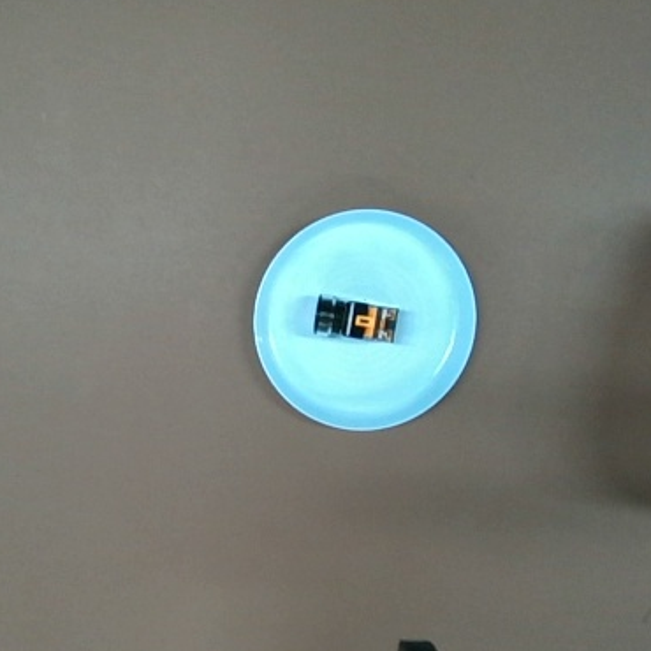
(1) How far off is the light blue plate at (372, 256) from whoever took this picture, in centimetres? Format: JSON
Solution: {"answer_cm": 57.4}
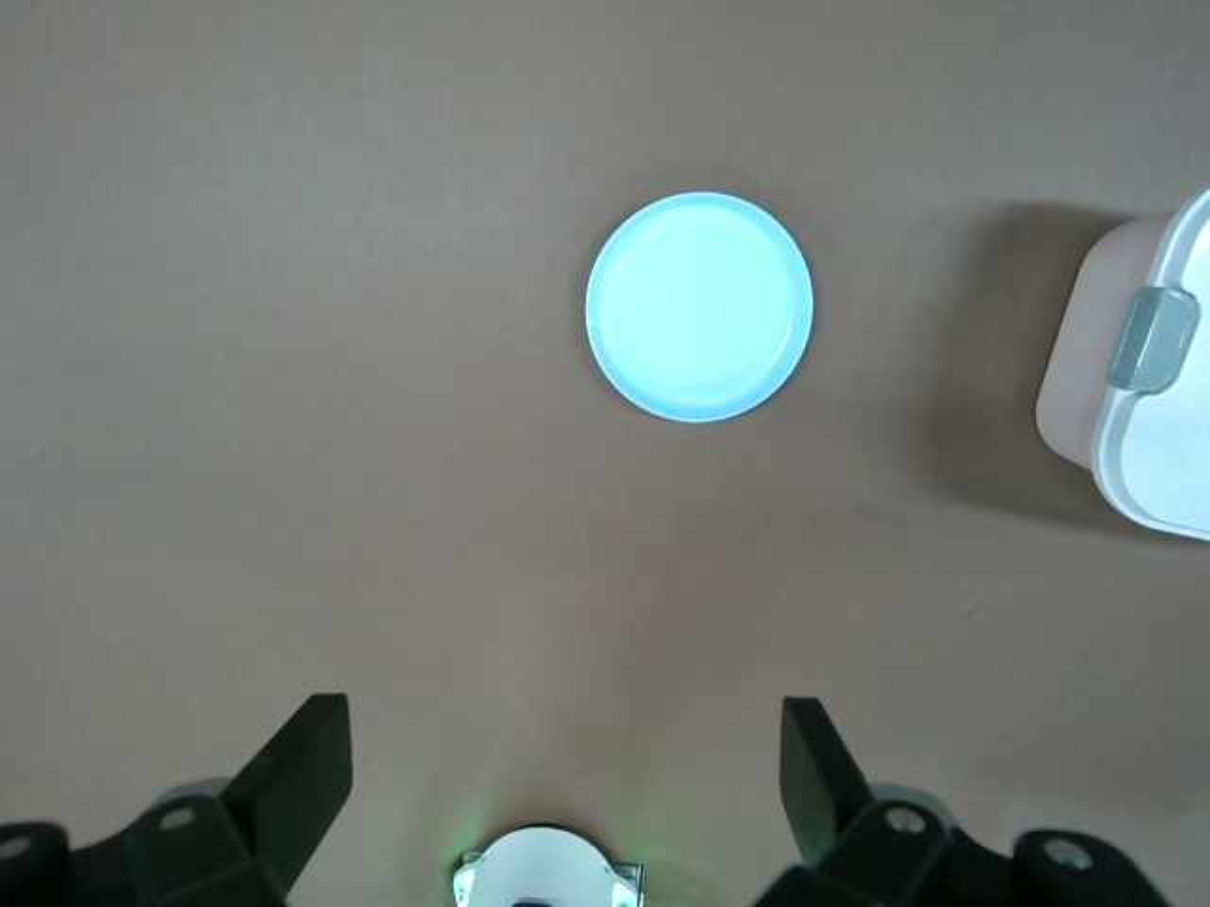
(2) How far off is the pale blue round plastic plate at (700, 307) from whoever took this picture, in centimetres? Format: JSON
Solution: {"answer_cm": 60.9}
